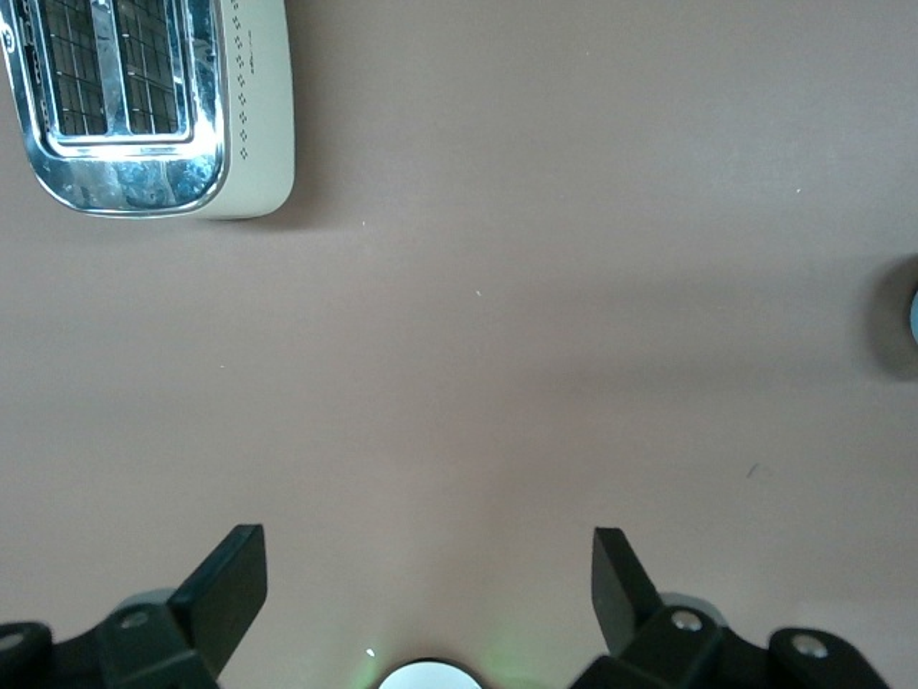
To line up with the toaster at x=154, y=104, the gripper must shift left.
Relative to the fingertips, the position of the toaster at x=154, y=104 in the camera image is higher.
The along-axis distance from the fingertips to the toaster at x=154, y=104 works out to 283 millimetres.
